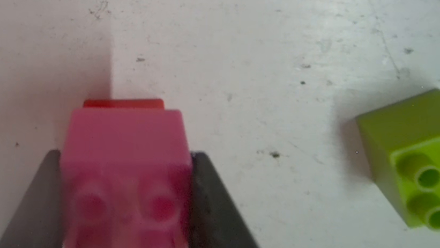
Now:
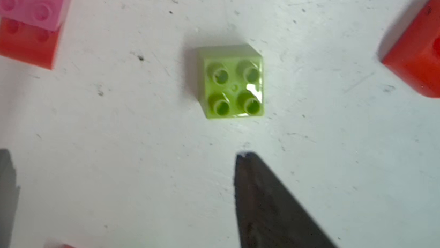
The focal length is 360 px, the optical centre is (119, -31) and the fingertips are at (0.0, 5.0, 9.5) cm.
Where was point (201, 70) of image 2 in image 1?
[381, 158]
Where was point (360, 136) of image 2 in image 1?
out of view
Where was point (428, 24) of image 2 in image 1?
out of view
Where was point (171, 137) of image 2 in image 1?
[345, 235]
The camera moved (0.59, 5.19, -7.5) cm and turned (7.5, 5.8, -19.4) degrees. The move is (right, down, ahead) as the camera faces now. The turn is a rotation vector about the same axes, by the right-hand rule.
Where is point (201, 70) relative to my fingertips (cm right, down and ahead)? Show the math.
Match in image 1: (381, 158)
Lens distortion: small
Corrected for the turn = (381, 158) rotated by (-7.5, -5.8, 19.4) degrees = (265, 285)
Parallax in y = 285 - 70 = 215 px
Pixels from centre = 285 - (-31) = 316 px
Depth = (focal length * move down - pixels from centre * move ahead) / parallax = (360 * 5.19 - 316 * (-7.5)) / 215 = (1868.4 - (-2370)) / 215 = 4238.4 / 215 = 19.7 cm
Right of the camera: about 4.5 cm
Down from the camera: about 5.2 cm
From the fingertips = (right, down, depth) - fingertips = (4.5, 5.2, 19.7) - (0.0, 5.0, 9.5) = (4.5, 0.2, 10.2) cm
Would closing now pinch that exact spot? no
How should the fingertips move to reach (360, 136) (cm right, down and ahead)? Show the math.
Match in image 1: out of view, so can't triangulate
Estimated depth: about 21.4 cm
Right of the camera: about 14.3 cm
Down from the camera: about 9.3 cm
From the fingertips = (right, down, depth) - fingertips = (14.3, 9.3, 21.4) - (0.0, 5.0, 9.5) = (14.3, 4.3, 11.9) cm
Would closing now pinch that exact spot? no
